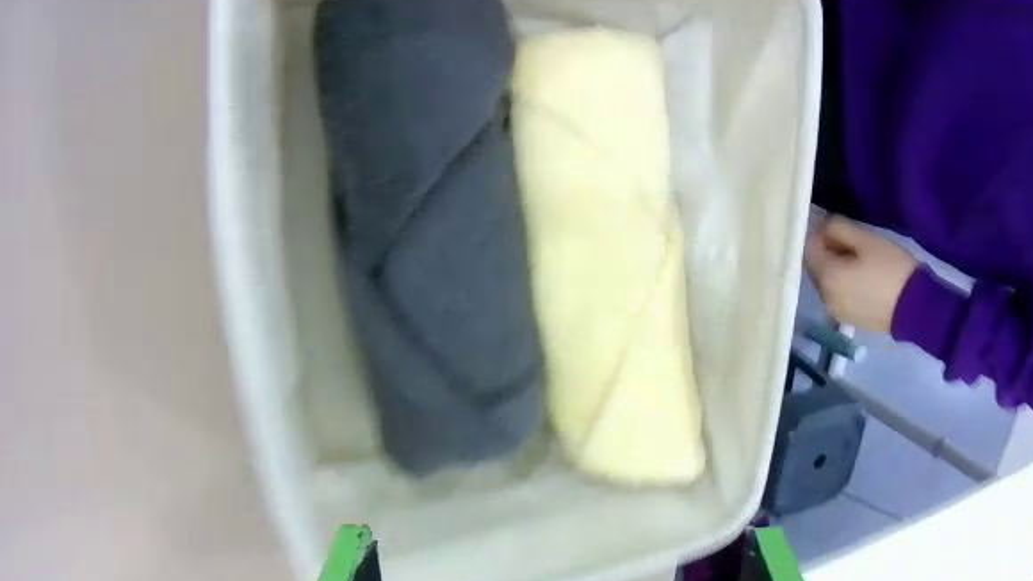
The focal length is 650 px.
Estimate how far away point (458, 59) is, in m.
0.216
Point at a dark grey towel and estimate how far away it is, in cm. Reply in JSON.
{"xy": [414, 49], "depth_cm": 20.7}
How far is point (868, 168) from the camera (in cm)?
47.2
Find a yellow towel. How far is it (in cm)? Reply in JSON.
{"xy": [588, 116], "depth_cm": 25.1}
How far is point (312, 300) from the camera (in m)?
0.297
